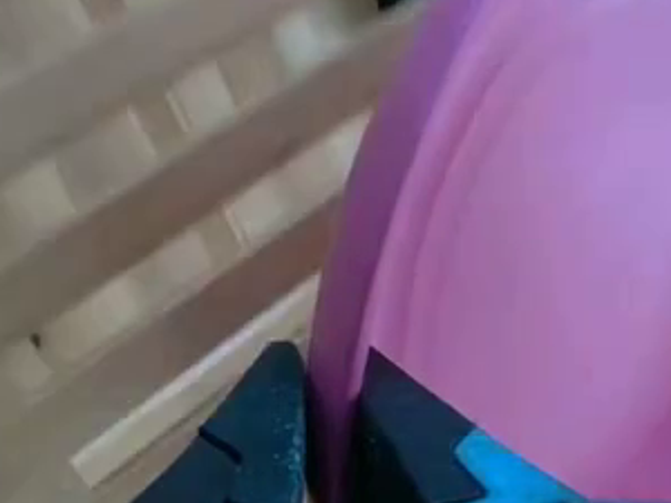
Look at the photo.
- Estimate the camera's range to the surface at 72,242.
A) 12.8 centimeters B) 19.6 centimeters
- A
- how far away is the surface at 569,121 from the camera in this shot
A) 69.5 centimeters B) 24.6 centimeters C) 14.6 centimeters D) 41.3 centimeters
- C
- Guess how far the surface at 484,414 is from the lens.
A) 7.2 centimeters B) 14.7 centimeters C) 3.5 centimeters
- B
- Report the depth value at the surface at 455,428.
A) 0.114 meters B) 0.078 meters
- B
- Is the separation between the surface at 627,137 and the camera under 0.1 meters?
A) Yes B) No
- B
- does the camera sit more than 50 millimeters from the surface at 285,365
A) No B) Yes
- B
